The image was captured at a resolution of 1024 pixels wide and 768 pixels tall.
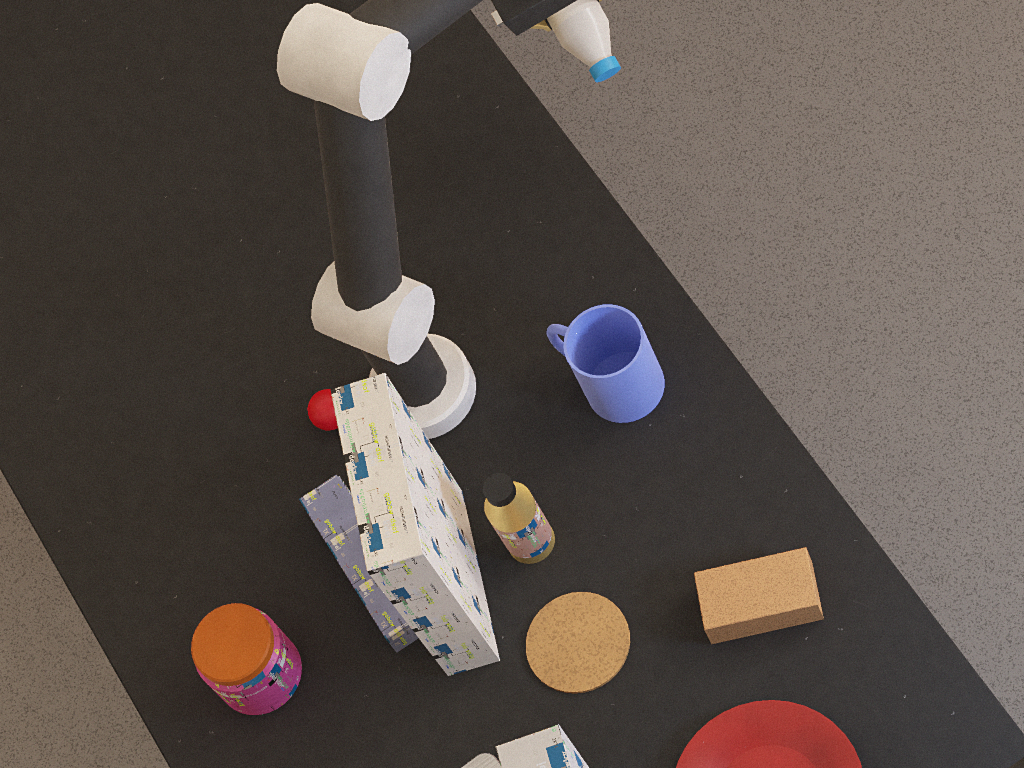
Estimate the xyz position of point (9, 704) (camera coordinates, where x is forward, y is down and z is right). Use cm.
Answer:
(382.2, 43.6, -68.3)

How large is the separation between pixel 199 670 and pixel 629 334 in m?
0.545

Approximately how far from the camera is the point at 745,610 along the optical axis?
268.3cm

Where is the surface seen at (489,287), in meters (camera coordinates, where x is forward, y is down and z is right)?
(2.953, -0.101, -0.024)

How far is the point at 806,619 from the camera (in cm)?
269.7

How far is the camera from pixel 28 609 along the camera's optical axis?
3879mm

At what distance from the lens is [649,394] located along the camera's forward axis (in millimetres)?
2819

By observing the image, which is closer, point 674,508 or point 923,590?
point 674,508

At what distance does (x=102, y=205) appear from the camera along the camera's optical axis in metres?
3.120

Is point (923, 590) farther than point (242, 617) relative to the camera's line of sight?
Yes

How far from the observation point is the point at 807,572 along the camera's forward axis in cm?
268.4

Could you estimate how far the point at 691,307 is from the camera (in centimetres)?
288.5

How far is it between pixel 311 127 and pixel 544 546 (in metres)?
0.598

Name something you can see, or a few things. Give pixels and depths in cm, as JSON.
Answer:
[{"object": "box", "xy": [758, 595], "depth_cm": 268.6}, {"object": "ball", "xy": [322, 410], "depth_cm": 289.1}]

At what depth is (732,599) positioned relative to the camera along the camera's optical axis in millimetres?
2691

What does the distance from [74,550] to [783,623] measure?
0.759m

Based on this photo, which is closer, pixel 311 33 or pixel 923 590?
pixel 311 33

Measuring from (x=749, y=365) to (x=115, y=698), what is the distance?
964 mm
